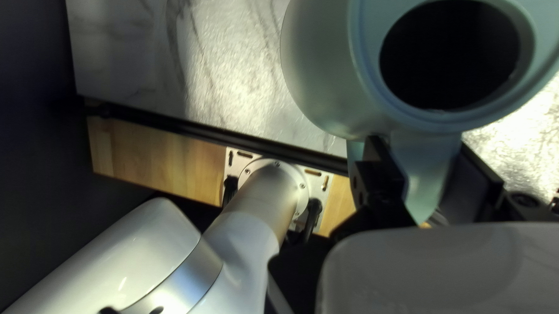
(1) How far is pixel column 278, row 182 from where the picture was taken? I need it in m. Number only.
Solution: 0.498
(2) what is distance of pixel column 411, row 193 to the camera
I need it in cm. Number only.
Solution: 14.7
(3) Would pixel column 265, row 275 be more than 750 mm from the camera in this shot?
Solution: no
